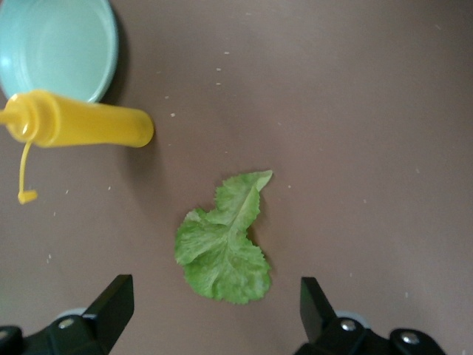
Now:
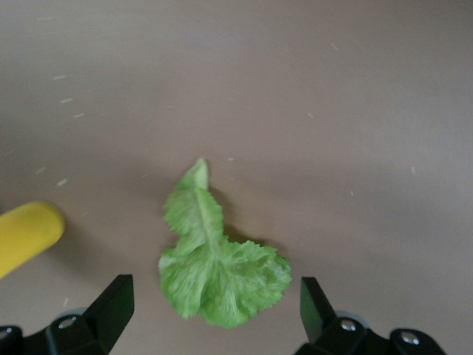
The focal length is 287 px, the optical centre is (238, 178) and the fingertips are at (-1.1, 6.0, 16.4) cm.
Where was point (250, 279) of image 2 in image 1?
[237, 273]
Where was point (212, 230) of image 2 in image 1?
[241, 221]
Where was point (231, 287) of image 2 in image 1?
[220, 268]
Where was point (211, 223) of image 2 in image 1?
[244, 217]
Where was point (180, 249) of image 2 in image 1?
[209, 216]
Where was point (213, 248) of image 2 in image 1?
[231, 232]
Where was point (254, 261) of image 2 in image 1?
[250, 263]
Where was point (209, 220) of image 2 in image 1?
[244, 213]
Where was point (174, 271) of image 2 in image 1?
[194, 226]
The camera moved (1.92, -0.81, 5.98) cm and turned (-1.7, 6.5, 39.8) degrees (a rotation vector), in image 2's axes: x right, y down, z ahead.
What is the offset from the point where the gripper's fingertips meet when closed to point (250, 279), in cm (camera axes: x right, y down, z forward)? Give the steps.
In image 1: (237, 273)
Lens distortion: small
Corrected for the turn = (237, 273) rotated by (1.7, -6.5, -39.8) degrees = (265, 254)
Parallax in y = 254 - 279 = -25 px
Pixels from centre = 254 - 178 = 76 px
Depth = (focal length · move down - pixels from centre · move ahead) / parallax = (287 · (-0.81) - 76 · 5.98) / (-25) = (-232.47 - 454.48) / (-25) = -686.95 / (-25) = 27.5 cm
Right of the camera = (x - centre x) · depth / focal length = (250 - 238) · 27.5 / 287 = 1.1 cm
Down from the camera = (y - centre y) · depth / focal length = (279 - 178) · 27.5 / 287 = 9.7 cm
Offset = (right, down, depth) - fingertips = (1.1, 9.7, 27.5) - (-1.1, 6.0, 16.4) = (2.2, 3.7, 11.1) cm
Would the fingertips close on that exact spot? no
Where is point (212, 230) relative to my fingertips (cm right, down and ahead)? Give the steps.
In image 1: (241, 221)
Lens distortion: small
Corrected for the turn = (241, 221) rotated by (1.7, -6.5, -39.8) degrees = (235, 212)
Parallax in x = 235 - 212 = 23 px
Pixels from centre = 235 - 238 = -3 px
Depth = (focal length · move right - pixels from centre · move ahead) / parallax = (287 · 1.92 - (-3) · 5.98) / 23 = (551.04 - (-17.94)) / 23 = 568.98 / 23 = 24.7 cm
Right of the camera = (x - centre x) · depth / focal length = (212 - 238) · 24.7 / 287 = -2.2 cm
Down from the camera = (y - centre y) · depth / focal length = (230 - 178) · 24.7 / 287 = 4.5 cm
Offset = (right, down, depth) - fingertips = (-2.2, 4.5, 24.7) - (-1.1, 6.0, 16.4) = (-1.1, -1.5, 8.3) cm
Would the fingertips close on that exact spot? no
